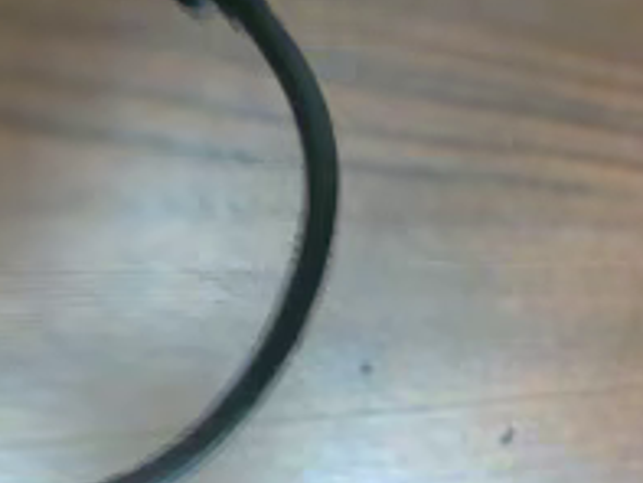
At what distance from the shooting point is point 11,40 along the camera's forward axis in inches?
7.65

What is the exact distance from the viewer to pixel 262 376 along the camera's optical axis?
271 millimetres

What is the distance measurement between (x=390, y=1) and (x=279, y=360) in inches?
3.61

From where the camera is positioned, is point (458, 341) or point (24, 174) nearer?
point (24, 174)

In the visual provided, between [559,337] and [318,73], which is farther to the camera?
[559,337]

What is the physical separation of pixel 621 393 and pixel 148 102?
22.2cm

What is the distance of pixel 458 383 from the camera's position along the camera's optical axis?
0.32m

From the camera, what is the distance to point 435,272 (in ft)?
0.97

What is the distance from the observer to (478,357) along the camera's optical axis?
0.32 meters

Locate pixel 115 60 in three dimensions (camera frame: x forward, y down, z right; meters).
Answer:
(0.210, -0.037, -0.041)

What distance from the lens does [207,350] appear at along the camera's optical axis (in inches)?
10.10

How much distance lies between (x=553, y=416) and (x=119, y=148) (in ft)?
0.64

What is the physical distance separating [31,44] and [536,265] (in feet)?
0.58

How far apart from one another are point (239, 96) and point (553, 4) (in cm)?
9.5

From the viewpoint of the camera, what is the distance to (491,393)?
33.4 centimetres

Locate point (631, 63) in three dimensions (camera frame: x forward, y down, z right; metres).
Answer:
(0.314, -0.049, 0.083)

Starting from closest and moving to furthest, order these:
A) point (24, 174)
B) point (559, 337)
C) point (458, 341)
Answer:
point (24, 174) → point (458, 341) → point (559, 337)

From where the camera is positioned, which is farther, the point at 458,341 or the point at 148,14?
the point at 458,341

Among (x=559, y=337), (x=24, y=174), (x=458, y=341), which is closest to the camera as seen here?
(x=24, y=174)

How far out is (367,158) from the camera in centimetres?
26.5

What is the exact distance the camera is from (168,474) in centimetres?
26.4

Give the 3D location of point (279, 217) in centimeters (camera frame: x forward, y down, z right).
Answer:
(25.4, -0.6, -1.1)
